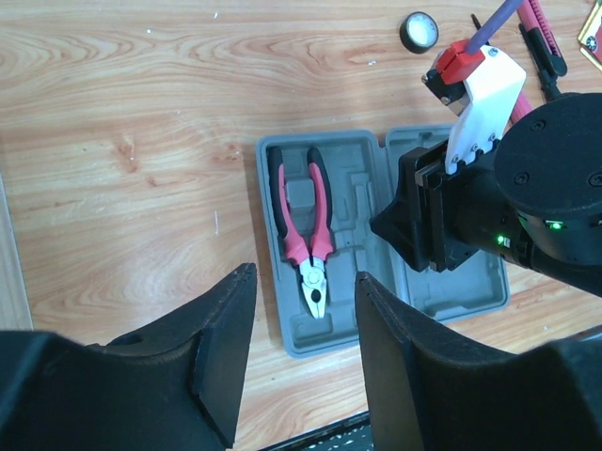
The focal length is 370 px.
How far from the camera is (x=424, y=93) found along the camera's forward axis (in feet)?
1.341

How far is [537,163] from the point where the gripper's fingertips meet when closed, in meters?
0.110

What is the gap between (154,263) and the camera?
1.051ft

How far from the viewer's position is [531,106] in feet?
1.479

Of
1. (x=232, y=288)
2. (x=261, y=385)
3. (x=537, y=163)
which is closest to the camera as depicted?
(x=232, y=288)

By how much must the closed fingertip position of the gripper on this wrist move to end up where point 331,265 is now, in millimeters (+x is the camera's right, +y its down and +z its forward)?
(24, 16, 197)

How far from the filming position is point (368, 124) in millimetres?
387

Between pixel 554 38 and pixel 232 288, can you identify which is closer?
pixel 232 288

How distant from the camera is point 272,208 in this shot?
332 millimetres

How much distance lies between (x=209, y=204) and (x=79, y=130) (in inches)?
4.91

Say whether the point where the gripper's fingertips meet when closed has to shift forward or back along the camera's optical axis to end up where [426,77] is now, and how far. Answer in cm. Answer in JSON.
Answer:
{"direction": "forward", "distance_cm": 8.9}

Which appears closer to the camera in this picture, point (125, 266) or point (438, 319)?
point (125, 266)

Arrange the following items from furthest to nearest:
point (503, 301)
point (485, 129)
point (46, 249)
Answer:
point (503, 301)
point (46, 249)
point (485, 129)

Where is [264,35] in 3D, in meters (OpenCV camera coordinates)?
(-0.042, -0.192, 0.362)

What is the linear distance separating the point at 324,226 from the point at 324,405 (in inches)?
6.81

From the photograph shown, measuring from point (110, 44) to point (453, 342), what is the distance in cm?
37.1

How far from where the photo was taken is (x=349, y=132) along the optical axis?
355 millimetres

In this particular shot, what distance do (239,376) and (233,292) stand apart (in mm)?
28

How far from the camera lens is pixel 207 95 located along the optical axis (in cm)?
34.3

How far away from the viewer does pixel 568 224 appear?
0.149 m

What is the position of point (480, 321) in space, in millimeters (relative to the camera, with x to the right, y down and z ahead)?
(194, 104, 408)

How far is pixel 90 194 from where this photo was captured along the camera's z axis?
1.017 ft

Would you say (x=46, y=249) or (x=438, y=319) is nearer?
(x=46, y=249)

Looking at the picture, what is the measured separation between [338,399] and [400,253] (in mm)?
157

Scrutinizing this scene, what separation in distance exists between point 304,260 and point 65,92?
25.1cm

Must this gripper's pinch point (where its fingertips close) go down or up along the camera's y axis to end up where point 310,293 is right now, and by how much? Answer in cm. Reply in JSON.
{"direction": "down", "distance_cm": 4.0}

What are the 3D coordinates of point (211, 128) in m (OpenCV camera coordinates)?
(-0.089, -0.094, 0.342)
